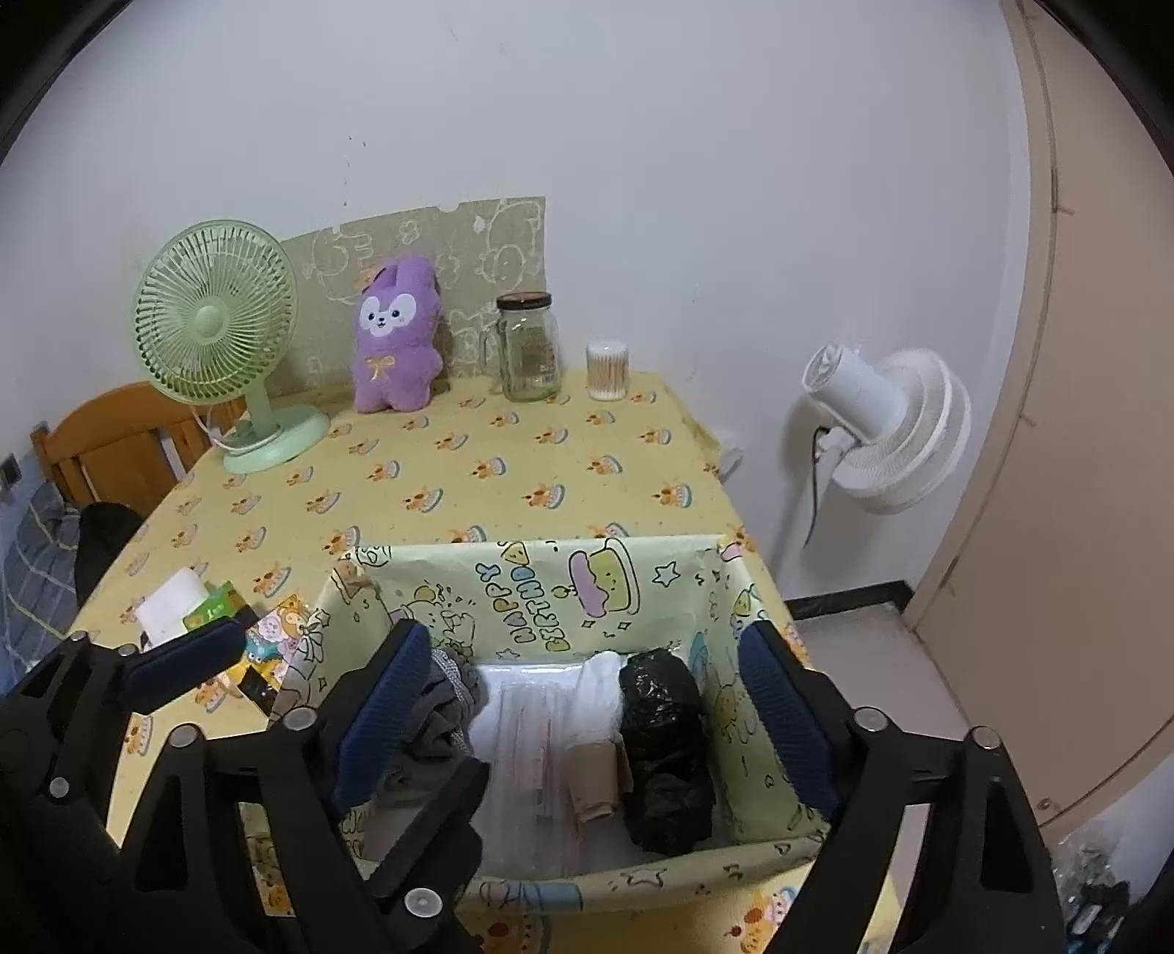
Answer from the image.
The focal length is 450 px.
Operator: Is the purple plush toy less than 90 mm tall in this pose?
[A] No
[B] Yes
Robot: A
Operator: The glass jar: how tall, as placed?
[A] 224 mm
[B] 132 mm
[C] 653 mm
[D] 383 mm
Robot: B
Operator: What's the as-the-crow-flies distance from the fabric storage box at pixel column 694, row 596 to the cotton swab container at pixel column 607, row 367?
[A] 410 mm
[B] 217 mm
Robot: A
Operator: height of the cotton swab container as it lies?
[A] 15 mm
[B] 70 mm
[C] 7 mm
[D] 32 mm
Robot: B
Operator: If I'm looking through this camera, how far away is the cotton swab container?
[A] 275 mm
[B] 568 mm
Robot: B
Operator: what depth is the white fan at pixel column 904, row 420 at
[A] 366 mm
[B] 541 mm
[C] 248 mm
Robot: B
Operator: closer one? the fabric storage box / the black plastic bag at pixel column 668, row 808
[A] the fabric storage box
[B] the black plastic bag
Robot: B
